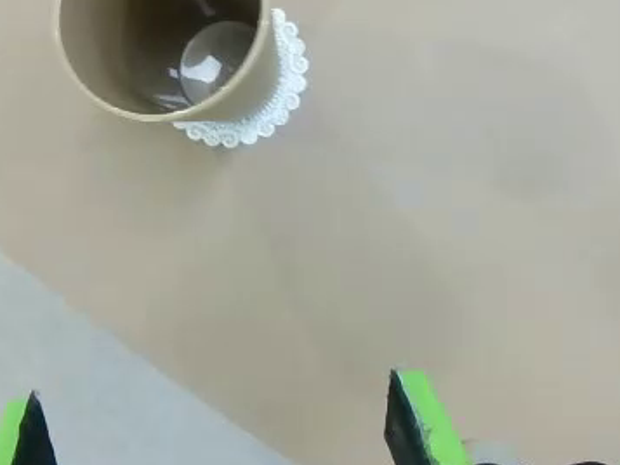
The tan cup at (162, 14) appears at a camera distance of 32.0cm.
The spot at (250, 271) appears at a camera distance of 39.2cm.
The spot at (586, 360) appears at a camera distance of 38.9cm.
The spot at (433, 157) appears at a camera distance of 37.9cm.
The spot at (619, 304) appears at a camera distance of 38.4cm.
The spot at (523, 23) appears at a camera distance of 36.7cm.
